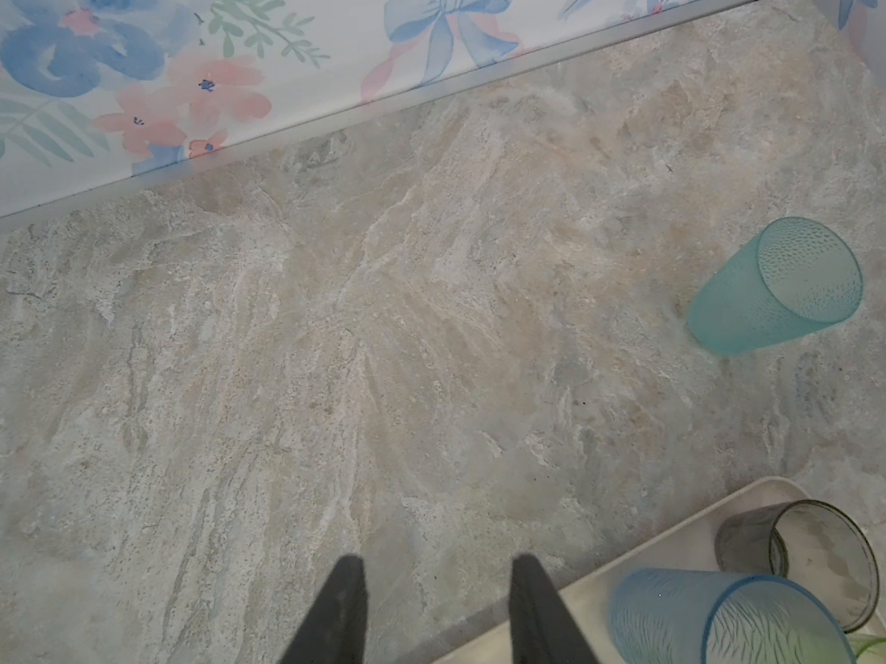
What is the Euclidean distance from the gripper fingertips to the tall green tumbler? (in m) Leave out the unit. 0.368
